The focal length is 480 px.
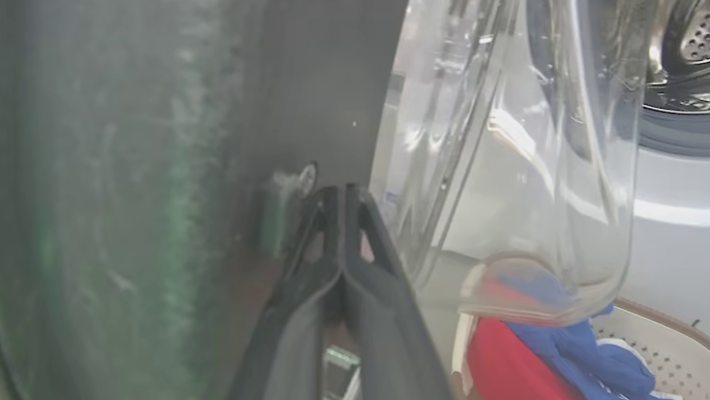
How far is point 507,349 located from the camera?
50.7cm

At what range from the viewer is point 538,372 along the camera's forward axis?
19.36 inches

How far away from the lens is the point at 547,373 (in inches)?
19.35

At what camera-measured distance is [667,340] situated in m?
0.550

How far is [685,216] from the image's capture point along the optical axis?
536 millimetres

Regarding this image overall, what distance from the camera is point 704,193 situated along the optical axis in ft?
1.711

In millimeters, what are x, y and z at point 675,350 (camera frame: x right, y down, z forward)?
(371, 176, 549)

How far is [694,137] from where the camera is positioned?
1.621ft

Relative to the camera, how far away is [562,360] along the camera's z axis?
0.491 metres

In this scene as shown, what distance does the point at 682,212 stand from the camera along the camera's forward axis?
53.8cm
